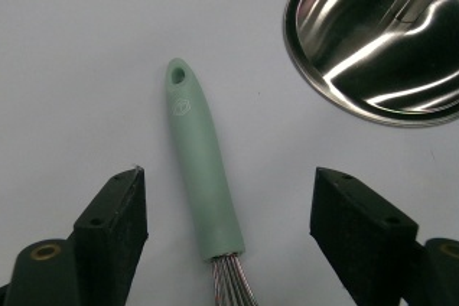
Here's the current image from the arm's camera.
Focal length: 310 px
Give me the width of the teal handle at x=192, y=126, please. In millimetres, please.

21 mm

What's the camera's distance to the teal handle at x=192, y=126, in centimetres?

17.0 cm

